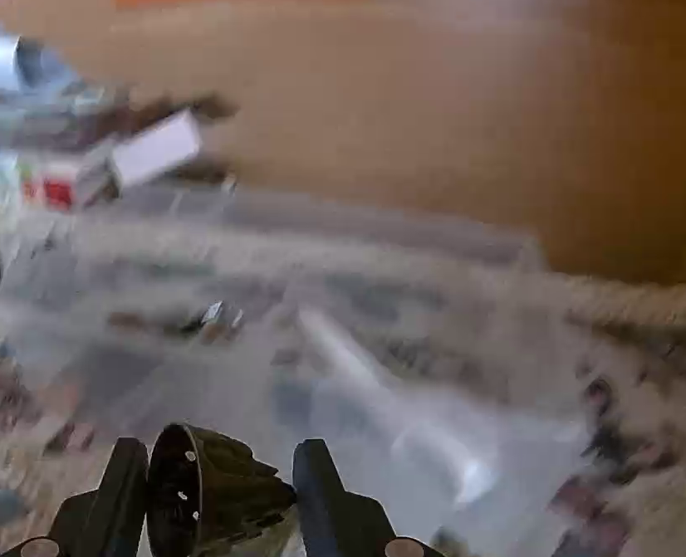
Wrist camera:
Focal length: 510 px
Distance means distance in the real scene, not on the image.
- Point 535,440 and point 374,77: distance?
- 312mm
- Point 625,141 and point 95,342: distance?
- 440mm
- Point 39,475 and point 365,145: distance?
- 340mm
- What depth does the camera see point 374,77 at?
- 389mm
